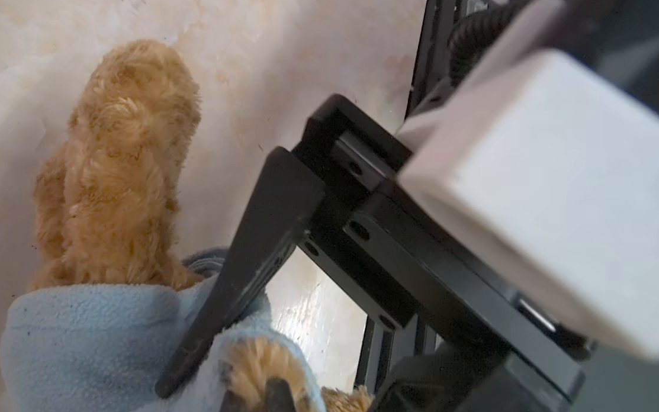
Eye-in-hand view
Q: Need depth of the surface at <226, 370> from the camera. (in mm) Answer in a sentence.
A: In camera coordinates, the surface at <226, 370> has a depth of 97 mm.
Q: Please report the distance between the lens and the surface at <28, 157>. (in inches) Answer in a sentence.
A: The estimated depth of the surface at <28, 157> from the camera is 9.7 in.
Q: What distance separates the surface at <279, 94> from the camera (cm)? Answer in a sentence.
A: In this image, the depth of the surface at <279, 94> is roughly 38.0 cm.
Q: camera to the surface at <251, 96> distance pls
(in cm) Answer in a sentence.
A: Seen from the camera, the surface at <251, 96> lies at a depth of 36.1 cm.
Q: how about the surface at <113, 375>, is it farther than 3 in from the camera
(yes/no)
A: Yes.
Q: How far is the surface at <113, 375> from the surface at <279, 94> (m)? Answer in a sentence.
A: In the real scene, the surface at <113, 375> and the surface at <279, 94> are separated by 0.302 m, point to point.
